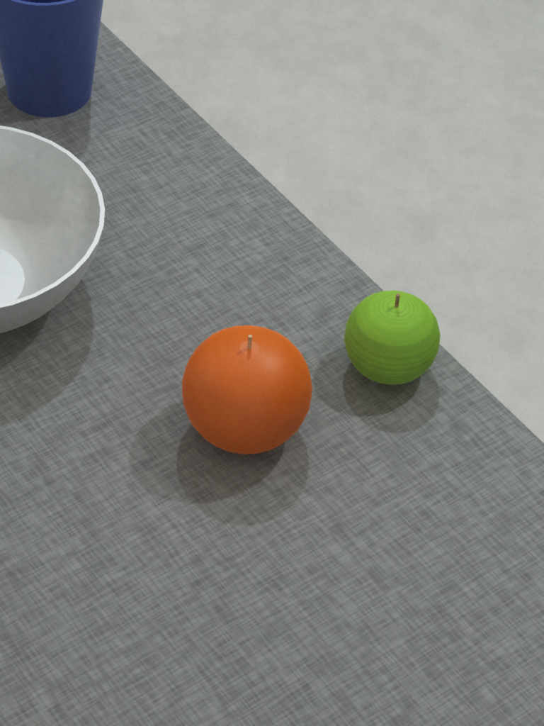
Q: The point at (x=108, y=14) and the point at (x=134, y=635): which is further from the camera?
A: The point at (x=108, y=14)
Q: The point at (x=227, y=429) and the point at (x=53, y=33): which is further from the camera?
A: The point at (x=53, y=33)
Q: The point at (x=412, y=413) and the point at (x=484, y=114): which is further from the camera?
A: The point at (x=484, y=114)
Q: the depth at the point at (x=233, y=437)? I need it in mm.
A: 1121 mm
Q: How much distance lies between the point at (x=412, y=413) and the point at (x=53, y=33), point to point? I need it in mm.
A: 384 mm
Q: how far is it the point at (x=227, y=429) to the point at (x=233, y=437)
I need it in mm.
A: 7 mm
